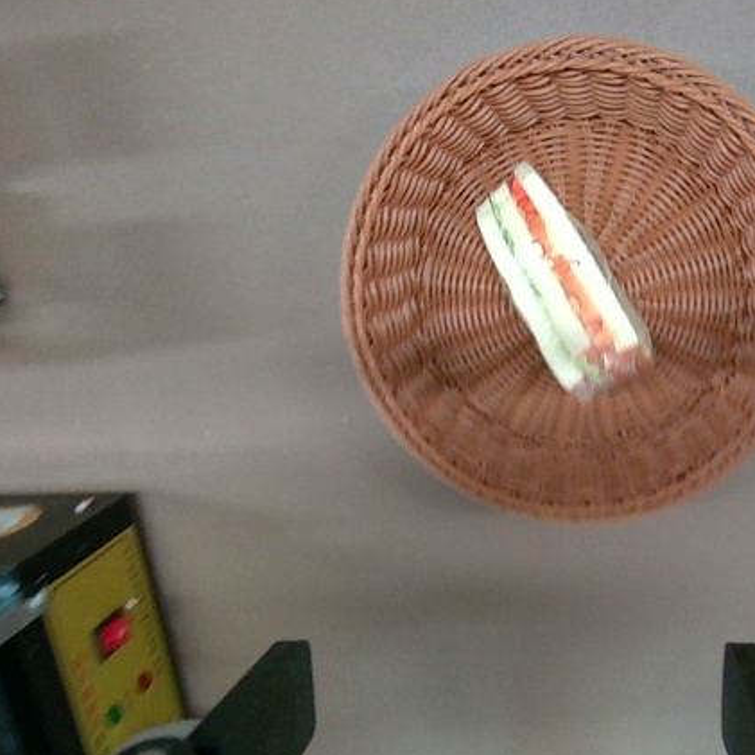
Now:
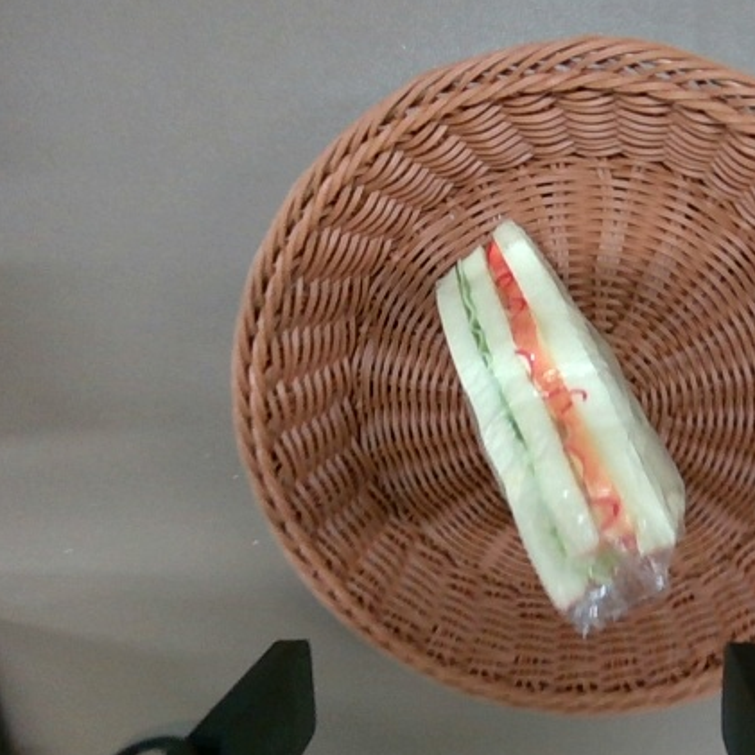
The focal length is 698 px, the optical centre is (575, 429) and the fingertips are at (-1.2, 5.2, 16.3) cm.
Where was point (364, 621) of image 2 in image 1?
[431, 454]
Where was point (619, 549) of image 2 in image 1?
[603, 352]
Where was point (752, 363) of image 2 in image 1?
[697, 258]
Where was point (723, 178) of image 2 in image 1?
[667, 127]
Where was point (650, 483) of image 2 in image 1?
[624, 313]
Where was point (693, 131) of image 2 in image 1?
[643, 95]
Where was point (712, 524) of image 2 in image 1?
[678, 383]
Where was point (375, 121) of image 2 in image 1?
[436, 96]
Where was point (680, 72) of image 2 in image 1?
[630, 55]
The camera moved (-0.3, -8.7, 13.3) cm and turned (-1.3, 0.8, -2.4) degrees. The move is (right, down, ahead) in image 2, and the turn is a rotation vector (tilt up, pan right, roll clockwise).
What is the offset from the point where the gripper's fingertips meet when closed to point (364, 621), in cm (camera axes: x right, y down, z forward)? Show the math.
Match in image 1: (431, 454)
Lens distortion: small
With the camera's turn undone = (431, 454) rotated by (1.3, -0.8, 2.4) degrees = (420, 432)
Shift in y = 432 - 621 = -189 px
Pixels from centre = 432 - 429 = 3 px
Depth = (focal length × move down - pixels from centre × move ahead) / shift = (698 × (-8.7) - 3 × 13.3) / (-189) = (-6072.6 - 39.9) / (-189) = -6112.5 / (-189) = 32.3 cm
Right of the camera = (x - centre x) × depth / focal length = (364 - 575) × 32.3 / 698 = -9.8 cm
Down from the camera = (y - centre y) × depth / focal length = (621 - 429) × 32.3 / 698 = 8.9 cm
From the fingertips = (right, down, depth) - fingertips = (-9.8, 8.9, 32.3) - (-1.2, 5.2, 16.3) = (-8.6, 3.7, 16.0) cm
Between the fingers? no
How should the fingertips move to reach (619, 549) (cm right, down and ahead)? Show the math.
Match in image 1: (603, 352)
Lens distortion: small
With the camera's turn undone = (603, 352) rotated by (1.3, -0.8, 2.4) degrees = (597, 337)
Shift in y = 337 - 549 = -212 px
Pixels from centre = 337 - 429 = -92 px
Depth = (focal length × move down - pixels from centre × move ahead) / shift = (698 × (-8.7) - (-92) × 13.3) / (-212) = (-6072.6 - (-1223.6)) / (-212) = -4849 / (-212) = 22.9 cm
Right of the camera = (x - centre x) × depth / focal length = (619 - 575) × 22.9 / 698 = 1.4 cm
Down from the camera = (y - centre y) × depth / focal length = (549 - 429) × 22.9 / 698 = 3.9 cm
From the fingertips = (right, down, depth) - fingertips = (1.4, 3.9, 22.9) - (-1.2, 5.2, 16.3) = (2.6, -1.3, 6.6) cm
Between the fingers? no
